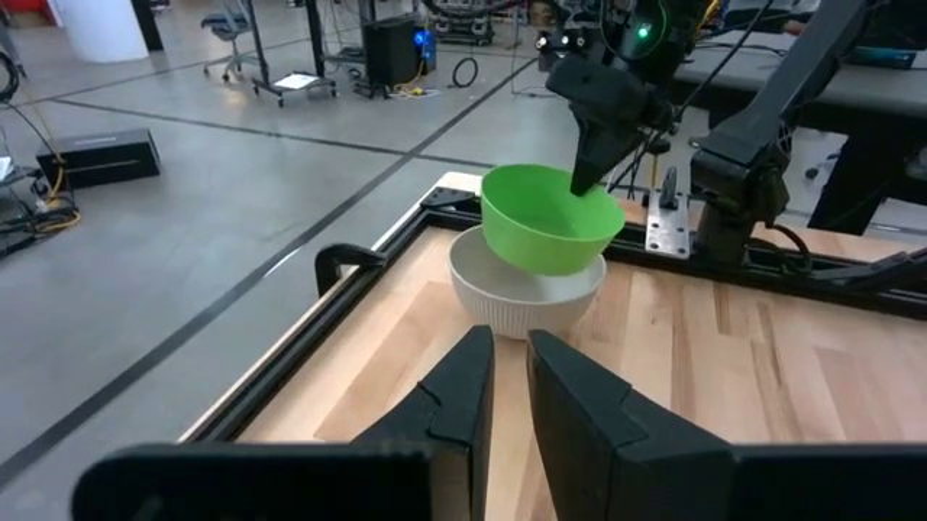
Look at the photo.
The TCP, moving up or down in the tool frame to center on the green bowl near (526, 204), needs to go 3.9 cm down.
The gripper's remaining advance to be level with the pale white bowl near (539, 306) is 25.7 cm.
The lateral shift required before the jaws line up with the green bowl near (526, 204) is 4.2 cm right.
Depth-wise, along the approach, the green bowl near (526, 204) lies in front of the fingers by 32.5 cm.
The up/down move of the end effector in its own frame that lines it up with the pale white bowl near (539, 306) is 10.9 cm down.
